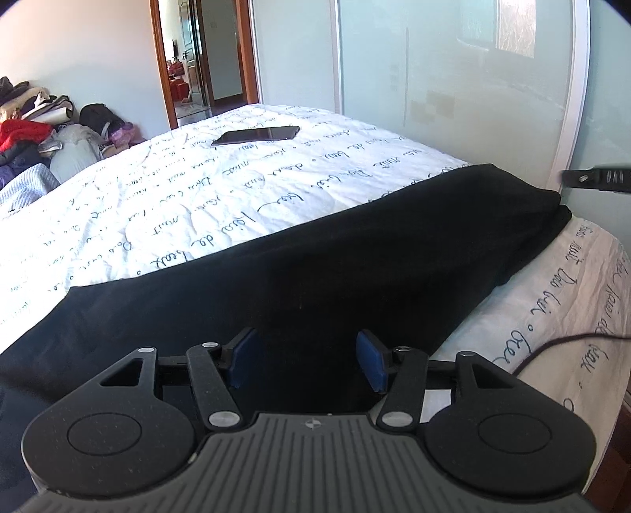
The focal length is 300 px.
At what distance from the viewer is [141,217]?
0.331 meters

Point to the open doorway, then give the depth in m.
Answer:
(201, 59), 3.133 m

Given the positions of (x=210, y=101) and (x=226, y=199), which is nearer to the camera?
(x=226, y=199)

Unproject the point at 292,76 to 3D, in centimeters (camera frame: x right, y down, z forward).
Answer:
(-9.0, -83.8, 112.3)

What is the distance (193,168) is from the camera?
16.55 inches

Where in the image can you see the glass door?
(454, 87)

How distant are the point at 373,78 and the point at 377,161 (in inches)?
22.72

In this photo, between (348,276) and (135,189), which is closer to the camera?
(348,276)

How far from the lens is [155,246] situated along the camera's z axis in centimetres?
28.2

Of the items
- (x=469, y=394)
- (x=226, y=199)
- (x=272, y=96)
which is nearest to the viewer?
(x=469, y=394)

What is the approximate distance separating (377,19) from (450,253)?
2.663 feet

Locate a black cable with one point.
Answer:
[569,339]

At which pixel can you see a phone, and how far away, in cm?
(256,135), 50.5 cm

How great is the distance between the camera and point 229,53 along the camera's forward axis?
123.31 inches

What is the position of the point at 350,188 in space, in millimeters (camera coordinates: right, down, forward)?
(43, -87, 329)

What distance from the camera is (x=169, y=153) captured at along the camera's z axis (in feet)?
1.623

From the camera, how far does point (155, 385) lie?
0.237 ft

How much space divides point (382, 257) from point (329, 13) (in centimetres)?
100.6

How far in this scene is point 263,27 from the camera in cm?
111.0

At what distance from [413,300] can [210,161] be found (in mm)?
391

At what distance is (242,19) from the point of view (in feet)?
3.728
